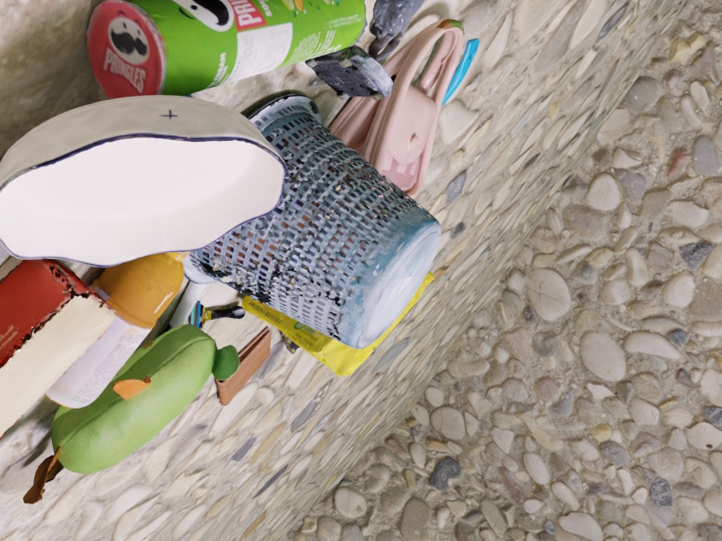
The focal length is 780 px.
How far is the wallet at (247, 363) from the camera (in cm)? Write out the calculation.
Opposite edges: (271, 334), (218, 398)
Real span ≈ 12.7 cm
Span in pixels = √((271 - 218)² + (398 - 334)²) = 83 px
Distance from the camera = focal length · real span / span in pixels = 780 · 12.7 / 83 = 119.3 cm
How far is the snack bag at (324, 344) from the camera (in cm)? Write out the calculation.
Opposite edges: (241, 304), (432, 280)
Real span ≈ 23.3 cm
Span in pixels = √((432 - 241)² + (304 - 280)²) = 193 px
Distance from the camera = focal length · real span / span in pixels = 780 · 23.3 / 193 = 94.2 cm
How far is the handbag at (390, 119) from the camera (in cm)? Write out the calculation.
Opposite edges: (458, 21), (356, 151)
Real span ≈ 20.2 cm
Span in pixels = √((458 - 356)² + (151 - 21)²) = 165 px
Distance from the camera = focal length · real span / span in pixels = 780 · 20.2 / 165 = 95.5 cm
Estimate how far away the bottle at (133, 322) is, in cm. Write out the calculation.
Opposite edges: (169, 253), (59, 405)
Real span ≈ 17.0 cm
Span in pixels = √((169 - 59)² + (405 - 253)²) = 188 px
Distance from the camera = focal length · real span / span in pixels = 780 · 17.0 / 188 = 70.5 cm
